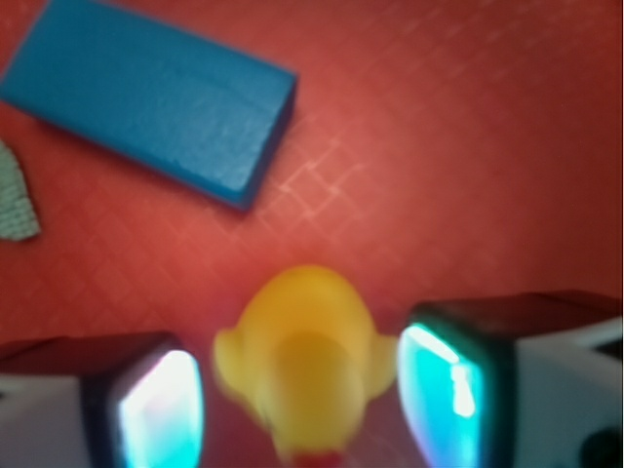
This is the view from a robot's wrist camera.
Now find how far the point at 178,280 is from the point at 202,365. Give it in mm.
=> 19 mm
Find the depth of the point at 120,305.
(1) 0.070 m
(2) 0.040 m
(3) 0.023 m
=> 1
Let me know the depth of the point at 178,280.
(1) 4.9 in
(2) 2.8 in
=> 2
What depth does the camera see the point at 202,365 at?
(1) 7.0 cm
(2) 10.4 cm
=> 1
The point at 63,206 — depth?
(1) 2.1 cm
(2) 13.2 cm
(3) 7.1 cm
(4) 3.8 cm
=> 3
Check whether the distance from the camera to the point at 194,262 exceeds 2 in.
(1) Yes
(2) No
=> 1
